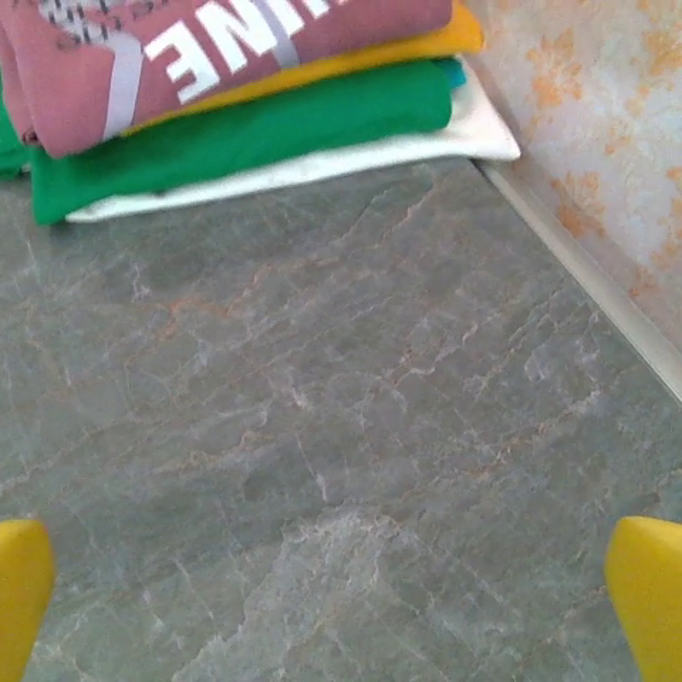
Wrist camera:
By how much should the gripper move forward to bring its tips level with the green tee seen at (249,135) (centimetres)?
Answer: 26.5 cm forward.
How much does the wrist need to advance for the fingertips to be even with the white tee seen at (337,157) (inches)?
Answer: Around 11.2 in forward.
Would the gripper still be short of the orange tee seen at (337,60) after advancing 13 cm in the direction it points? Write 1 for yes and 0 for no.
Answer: 1
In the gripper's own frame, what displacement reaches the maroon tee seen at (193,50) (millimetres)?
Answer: You'd move 65 mm left, 80 mm up and 235 mm forward.
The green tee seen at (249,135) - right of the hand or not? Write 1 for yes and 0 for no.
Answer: 0
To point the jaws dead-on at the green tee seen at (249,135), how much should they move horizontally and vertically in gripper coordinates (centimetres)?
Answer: The alignment correction needed for the green tee seen at (249,135) in the gripper frame is 4.5 cm left and 3.7 cm up.
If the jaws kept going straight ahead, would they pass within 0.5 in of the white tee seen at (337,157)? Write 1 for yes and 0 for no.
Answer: 0
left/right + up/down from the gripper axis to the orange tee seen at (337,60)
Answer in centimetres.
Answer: To line the gripper up with the orange tee seen at (337,60) in its own frame, it should move 0.6 cm right and 7.6 cm up.
